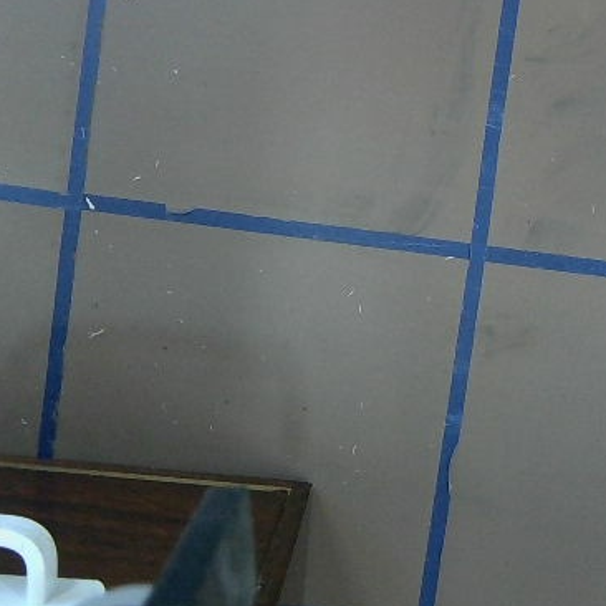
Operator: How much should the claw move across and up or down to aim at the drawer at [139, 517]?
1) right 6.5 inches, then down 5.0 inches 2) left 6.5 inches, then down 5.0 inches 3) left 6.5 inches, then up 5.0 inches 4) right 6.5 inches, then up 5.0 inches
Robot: 2
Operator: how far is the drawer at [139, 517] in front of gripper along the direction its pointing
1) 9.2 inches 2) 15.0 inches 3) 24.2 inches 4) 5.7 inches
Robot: 1
